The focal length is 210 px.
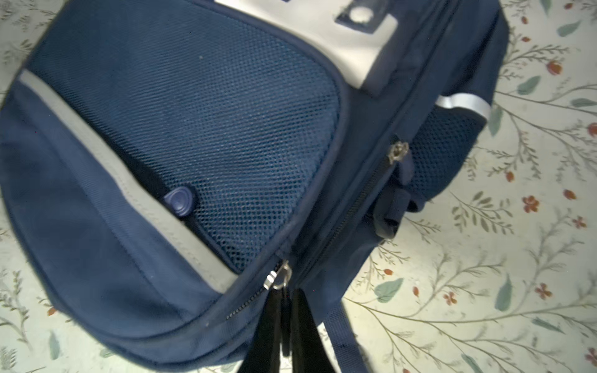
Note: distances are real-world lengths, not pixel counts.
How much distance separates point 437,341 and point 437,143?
18.4 centimetres

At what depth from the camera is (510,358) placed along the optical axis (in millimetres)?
200

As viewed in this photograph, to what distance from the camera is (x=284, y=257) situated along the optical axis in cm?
9.3

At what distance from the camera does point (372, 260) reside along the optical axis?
0.725 ft

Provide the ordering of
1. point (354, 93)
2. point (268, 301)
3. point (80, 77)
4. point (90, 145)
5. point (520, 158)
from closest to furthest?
1. point (268, 301)
2. point (354, 93)
3. point (90, 145)
4. point (80, 77)
5. point (520, 158)

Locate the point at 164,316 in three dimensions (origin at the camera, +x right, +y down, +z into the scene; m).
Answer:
(-0.057, 0.056, 0.094)

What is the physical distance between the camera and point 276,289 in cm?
8.3

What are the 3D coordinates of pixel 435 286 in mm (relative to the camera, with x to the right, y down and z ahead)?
(149, 98, 214)

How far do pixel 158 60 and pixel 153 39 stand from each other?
19 mm

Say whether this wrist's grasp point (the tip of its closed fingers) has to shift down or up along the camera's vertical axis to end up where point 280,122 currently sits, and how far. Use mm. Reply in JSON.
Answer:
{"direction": "up", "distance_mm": 77}

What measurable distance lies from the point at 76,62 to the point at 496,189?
15.74 inches

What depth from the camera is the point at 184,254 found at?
93mm

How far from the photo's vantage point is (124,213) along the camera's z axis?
0.342 feet

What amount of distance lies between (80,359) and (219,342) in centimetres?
25.4

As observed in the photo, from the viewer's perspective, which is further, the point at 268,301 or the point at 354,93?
the point at 354,93

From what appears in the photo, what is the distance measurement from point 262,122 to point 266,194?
0.106ft

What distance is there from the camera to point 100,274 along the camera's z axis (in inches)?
4.15

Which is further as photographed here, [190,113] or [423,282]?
[423,282]

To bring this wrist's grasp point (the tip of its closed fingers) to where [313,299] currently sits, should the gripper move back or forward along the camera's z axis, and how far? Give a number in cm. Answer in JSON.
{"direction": "forward", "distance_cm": 5.0}

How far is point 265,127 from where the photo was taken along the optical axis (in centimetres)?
9.9

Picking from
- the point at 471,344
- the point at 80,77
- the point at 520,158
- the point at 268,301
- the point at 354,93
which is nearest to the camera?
the point at 268,301

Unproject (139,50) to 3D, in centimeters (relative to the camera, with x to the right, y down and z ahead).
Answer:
(-10.1, -8.3, 14.0)

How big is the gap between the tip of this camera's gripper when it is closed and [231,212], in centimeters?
4.7

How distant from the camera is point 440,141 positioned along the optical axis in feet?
0.500

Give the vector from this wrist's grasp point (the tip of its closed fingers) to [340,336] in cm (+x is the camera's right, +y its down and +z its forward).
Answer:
(5.0, 9.3, 11.5)

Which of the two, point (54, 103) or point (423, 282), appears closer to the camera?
point (54, 103)
